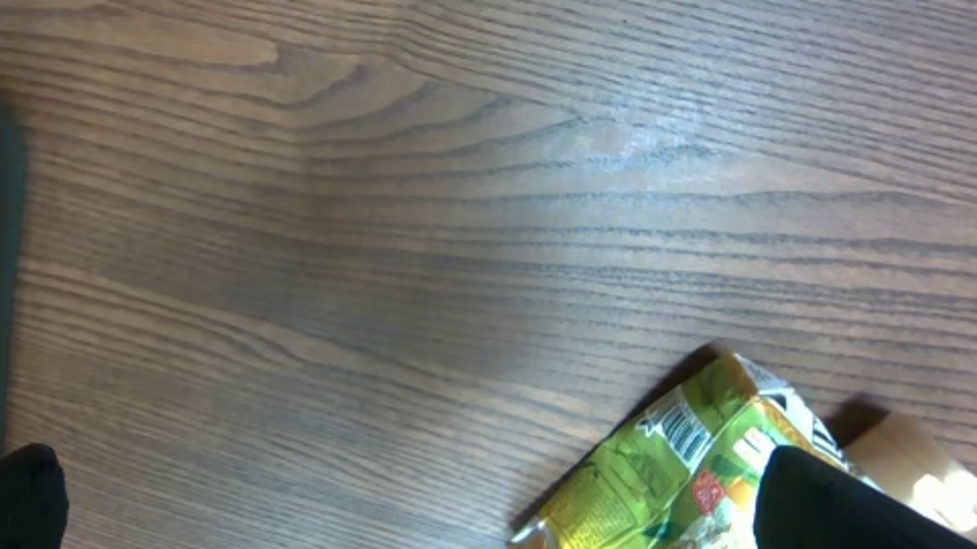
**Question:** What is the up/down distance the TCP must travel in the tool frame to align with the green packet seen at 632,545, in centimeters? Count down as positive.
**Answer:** +14.5

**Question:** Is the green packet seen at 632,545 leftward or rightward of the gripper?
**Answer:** right

